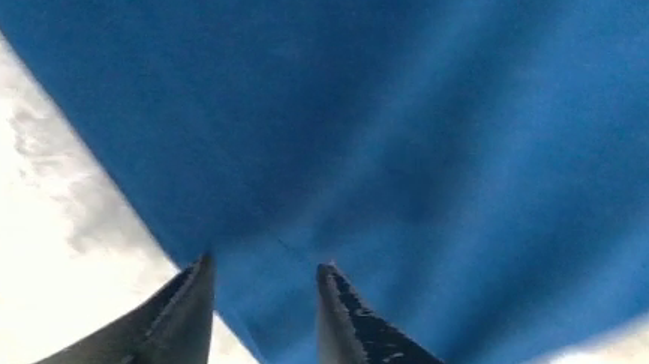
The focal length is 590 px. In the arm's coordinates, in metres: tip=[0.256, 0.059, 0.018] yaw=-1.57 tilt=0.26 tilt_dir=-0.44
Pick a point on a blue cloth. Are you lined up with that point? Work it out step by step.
Blue cloth: at (454, 71)
Where the gripper would land: (261, 246)
Offset right in the picture: about 0.044 m
Offset up in the picture: about 0.050 m
Picture right, in the arm's axes = (cos(yaw), sin(yaw)) = (cos(-1.57), sin(-1.57)) = (0.001, -1.000)
Picture up, in the arm's axes = (-sin(yaw), cos(yaw)) = (1.000, 0.001)
Move = offset right * picture right + offset up * picture up = 0.044 * (0.001, -1.000) + 0.050 * (1.000, 0.001) = (0.050, -0.044) m
Target = tip + move = (0.256, 0.059) + (0.050, -0.044) = (0.306, 0.015) m
Length of the move = sqrt(0.050^2 + (-0.044)^2) = 0.067 m
Lined up (within 0.02 m)? 0.067 >= 0.02, so no
